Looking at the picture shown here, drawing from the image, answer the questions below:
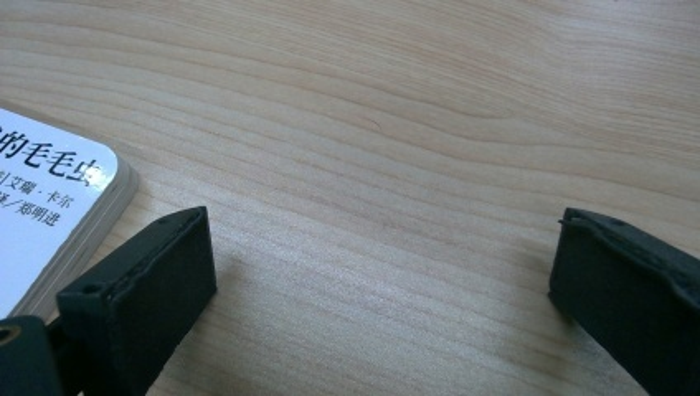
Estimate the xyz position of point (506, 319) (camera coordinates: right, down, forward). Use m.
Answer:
(0.042, 0.032, 0.094)

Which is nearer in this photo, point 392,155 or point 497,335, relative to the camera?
point 497,335

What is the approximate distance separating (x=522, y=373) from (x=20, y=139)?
0.154 metres

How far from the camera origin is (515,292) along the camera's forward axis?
97 millimetres

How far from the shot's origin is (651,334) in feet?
0.204

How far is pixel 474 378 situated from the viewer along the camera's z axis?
8.8 cm

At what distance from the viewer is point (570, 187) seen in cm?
11.2

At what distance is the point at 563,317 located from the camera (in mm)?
94

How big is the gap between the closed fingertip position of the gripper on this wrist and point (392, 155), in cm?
2.4

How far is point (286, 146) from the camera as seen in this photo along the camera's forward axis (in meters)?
0.119

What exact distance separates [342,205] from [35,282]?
8.1 centimetres

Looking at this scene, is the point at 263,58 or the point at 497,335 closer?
the point at 497,335

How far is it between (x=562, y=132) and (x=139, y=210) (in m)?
0.139

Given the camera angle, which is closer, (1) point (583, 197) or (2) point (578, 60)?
(1) point (583, 197)

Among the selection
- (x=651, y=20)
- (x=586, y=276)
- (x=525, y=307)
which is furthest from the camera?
(x=651, y=20)

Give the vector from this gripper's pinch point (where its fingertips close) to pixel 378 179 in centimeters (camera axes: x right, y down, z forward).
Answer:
(0.1, -1.5, 0.1)

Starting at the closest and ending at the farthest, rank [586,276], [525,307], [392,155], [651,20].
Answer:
[586,276]
[525,307]
[392,155]
[651,20]

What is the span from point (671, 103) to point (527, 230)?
7.6 centimetres

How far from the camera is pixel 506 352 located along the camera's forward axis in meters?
0.090

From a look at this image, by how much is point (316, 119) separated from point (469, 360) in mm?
87

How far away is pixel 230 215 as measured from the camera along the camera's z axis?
0.108 metres

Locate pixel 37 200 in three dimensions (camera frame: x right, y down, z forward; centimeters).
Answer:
(-8.5, 0.0, 9.7)

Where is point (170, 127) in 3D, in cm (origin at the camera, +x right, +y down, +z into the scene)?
(-6.1, -2.4, 12.2)

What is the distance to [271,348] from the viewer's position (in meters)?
0.091

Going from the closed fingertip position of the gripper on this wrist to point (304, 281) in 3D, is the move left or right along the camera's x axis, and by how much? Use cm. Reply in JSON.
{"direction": "left", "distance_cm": 2.1}

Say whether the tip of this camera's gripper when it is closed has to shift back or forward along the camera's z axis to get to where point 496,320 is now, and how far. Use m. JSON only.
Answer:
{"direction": "back", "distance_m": 0.018}
